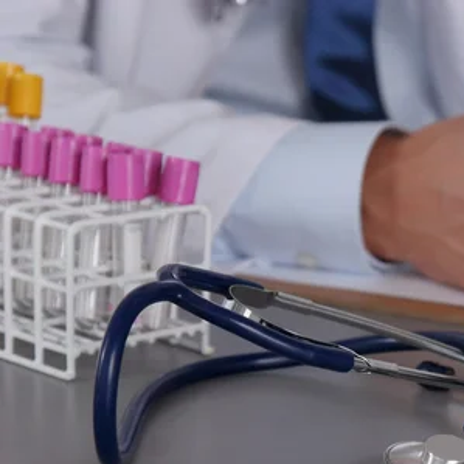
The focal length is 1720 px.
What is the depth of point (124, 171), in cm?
74.2
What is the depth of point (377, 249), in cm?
98.0
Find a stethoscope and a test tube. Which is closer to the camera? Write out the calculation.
Stethoscope: pixel (340, 357), depth ~ 66.9 cm
Test tube: pixel (92, 241), depth ~ 74.2 cm
Depths: 66.9 < 74.2
Answer: stethoscope
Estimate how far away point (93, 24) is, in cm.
116.9
